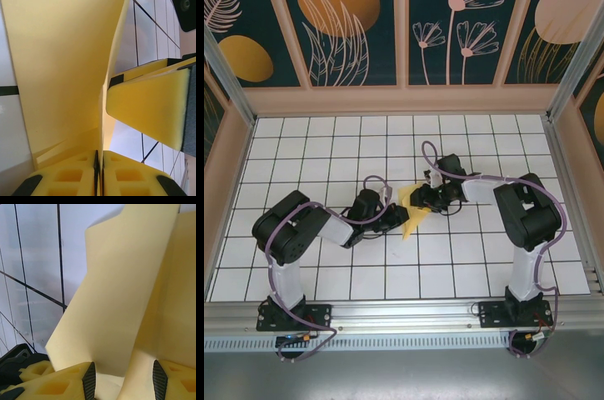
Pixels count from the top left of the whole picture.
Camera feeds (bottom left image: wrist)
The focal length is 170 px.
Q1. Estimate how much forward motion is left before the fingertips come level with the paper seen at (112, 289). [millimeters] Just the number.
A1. 22

